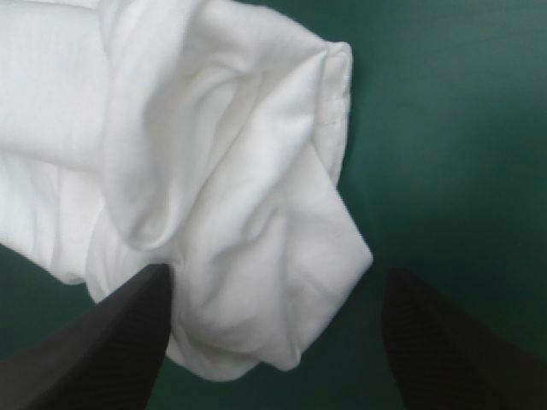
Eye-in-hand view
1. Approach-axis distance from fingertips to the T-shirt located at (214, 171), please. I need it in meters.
About 0.015 meters.
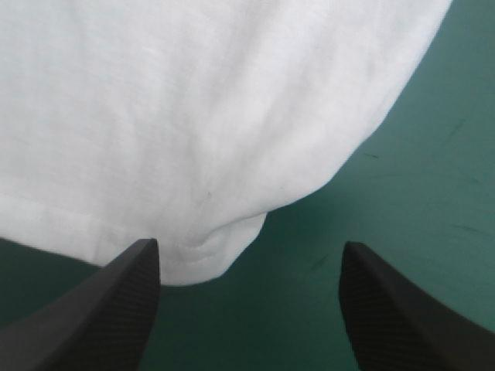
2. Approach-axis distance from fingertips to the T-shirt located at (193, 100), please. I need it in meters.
About 0.053 meters.
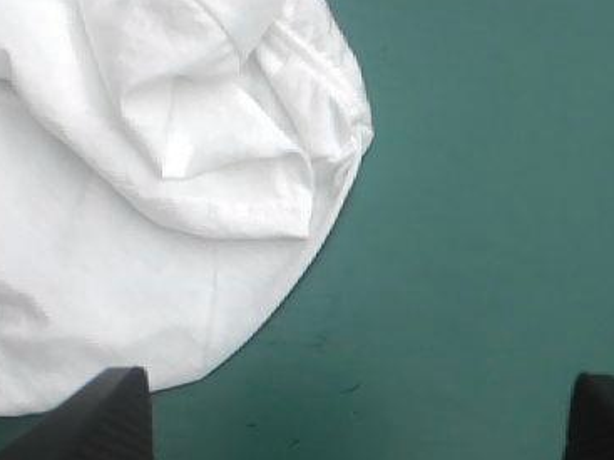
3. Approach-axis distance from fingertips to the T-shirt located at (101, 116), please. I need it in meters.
About 0.233 meters.
